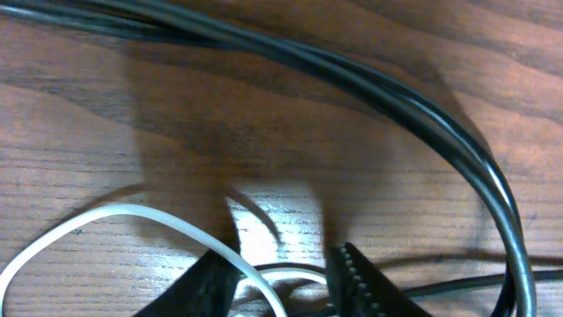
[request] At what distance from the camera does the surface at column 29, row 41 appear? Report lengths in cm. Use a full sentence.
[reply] The depth of the surface at column 29, row 41 is 6.8 cm.
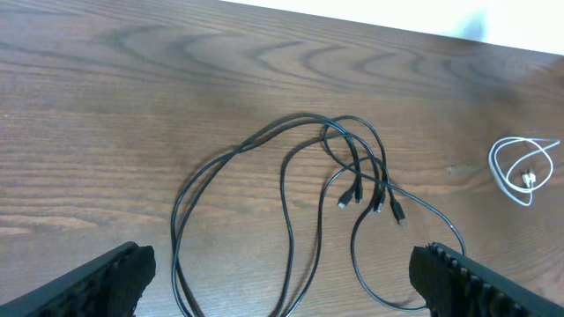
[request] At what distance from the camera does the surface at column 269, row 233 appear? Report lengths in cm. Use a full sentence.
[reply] The depth of the surface at column 269, row 233 is 38.5 cm.
